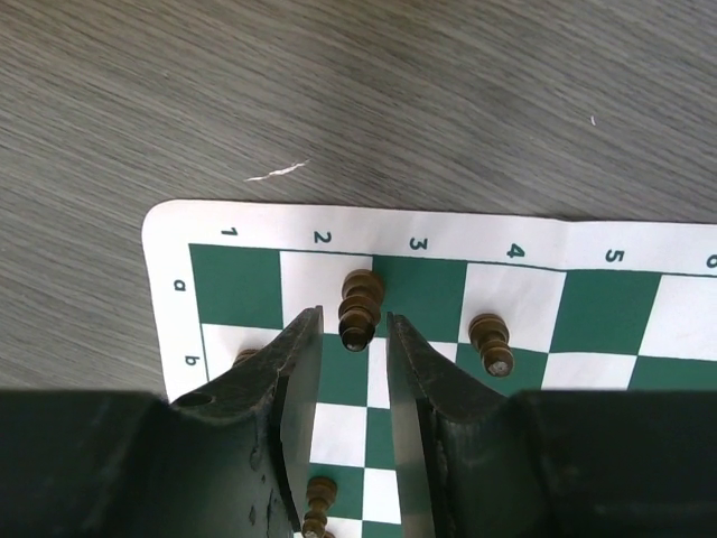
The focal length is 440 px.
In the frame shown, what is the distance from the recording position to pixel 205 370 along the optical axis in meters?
0.199

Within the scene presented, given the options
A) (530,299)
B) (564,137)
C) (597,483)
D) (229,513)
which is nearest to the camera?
(597,483)

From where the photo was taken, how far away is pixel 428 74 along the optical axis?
147mm

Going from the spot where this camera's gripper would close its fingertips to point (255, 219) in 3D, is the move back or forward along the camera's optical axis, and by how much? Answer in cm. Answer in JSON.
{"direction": "forward", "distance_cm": 2.0}

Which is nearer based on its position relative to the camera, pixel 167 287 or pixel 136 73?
pixel 136 73

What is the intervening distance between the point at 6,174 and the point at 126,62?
0.071m

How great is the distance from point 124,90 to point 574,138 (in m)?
0.160

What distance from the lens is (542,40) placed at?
141mm

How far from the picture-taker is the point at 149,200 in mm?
172

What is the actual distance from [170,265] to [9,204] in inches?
2.75

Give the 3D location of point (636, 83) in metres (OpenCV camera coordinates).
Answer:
(0.091, -0.061, 0.143)

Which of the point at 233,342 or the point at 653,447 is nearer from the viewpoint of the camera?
the point at 653,447

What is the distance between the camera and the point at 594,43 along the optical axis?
140 millimetres

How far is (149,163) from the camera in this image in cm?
16.6

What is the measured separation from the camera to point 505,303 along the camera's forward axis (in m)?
0.174

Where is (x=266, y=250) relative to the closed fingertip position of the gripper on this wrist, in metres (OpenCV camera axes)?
(-0.035, -0.025, 0.025)

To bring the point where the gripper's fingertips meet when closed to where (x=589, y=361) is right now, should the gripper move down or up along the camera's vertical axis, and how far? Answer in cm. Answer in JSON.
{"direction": "down", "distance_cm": 2.1}

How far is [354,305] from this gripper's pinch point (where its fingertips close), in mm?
7

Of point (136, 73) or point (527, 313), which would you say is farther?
point (527, 313)

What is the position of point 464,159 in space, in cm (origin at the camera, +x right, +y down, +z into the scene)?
(3.7, -3.9, 15.7)

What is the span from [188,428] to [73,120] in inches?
6.54

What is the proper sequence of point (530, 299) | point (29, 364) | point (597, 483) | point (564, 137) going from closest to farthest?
point (597, 483)
point (564, 137)
point (530, 299)
point (29, 364)

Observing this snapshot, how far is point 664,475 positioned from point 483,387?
0.177ft

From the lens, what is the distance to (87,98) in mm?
159

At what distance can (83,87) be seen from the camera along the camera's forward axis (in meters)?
0.158

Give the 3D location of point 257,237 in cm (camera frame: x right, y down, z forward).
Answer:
(-4.1, -1.2, 17.3)

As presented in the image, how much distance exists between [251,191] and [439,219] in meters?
0.072
